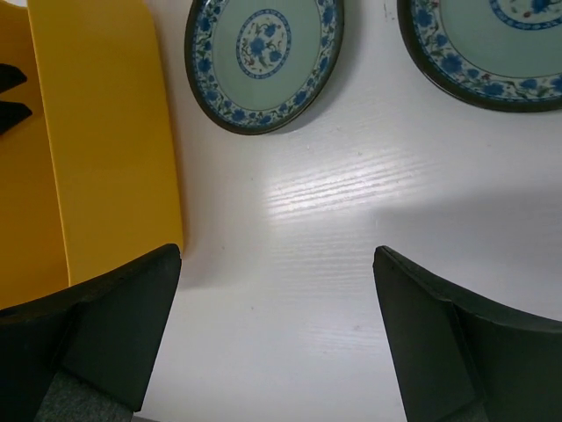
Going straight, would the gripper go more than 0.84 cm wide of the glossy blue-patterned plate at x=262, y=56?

yes

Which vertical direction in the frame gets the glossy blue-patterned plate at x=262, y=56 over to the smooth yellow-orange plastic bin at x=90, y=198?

down

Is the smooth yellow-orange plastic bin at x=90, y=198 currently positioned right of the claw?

no

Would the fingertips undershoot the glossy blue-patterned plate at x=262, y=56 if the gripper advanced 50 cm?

no

